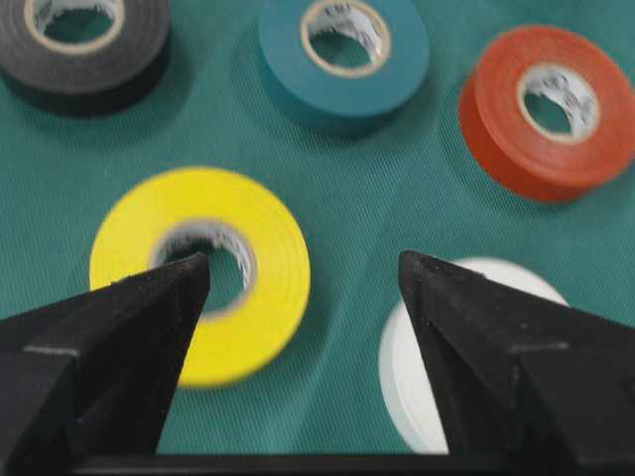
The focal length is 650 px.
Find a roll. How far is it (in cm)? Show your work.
Pixel: (548, 61)
Edge pixels: (475, 70), (628, 164)
Size in the image = sqrt((628 - 475)^2 + (164 - 70)^2) = 180 px
Physical size: about 7.3 cm
Depth = focal length * physical size / size in the image = 650 * 7.3 / 180 = 26.4 cm
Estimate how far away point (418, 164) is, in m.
0.268
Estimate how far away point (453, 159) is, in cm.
27.2
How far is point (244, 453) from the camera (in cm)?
22.0
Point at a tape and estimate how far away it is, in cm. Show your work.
Pixel: (324, 96)
Edge pixels: (261, 67), (427, 67)
Size in the image = 427 - 261 = 166 px
Physical size: about 6.8 cm
Depth = focal length * physical size / size in the image = 650 * 6.8 / 166 = 26.6 cm
